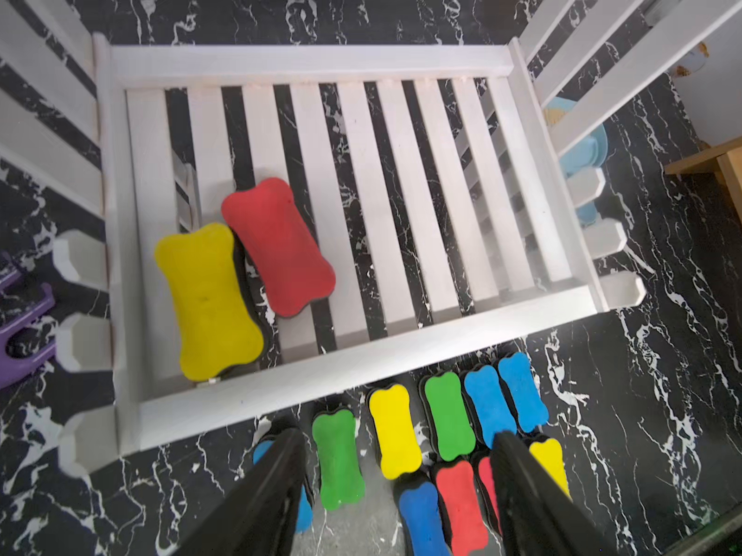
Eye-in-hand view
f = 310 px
From the wrist camera, does the separate red eraser located at 259,213 show up left or right of the gripper? Format: JSON
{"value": "left"}
In the direction the fingers point, how far is the separate red eraser located at 259,213 ahead of the jaws? Report lengths in centimetres. Format: JSON
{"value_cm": 9.7}
how far do the fingers have to go forward to get to the yellow eraser located at 222,340
Report lengths in centimetres. Format: JSON
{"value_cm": 5.7}
How far apart sideways are the gripper tips and the yellow eraser located at 222,340, and in what direction? Report lengths in centimetres. Format: JSON Positive means right.
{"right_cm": -8.5}
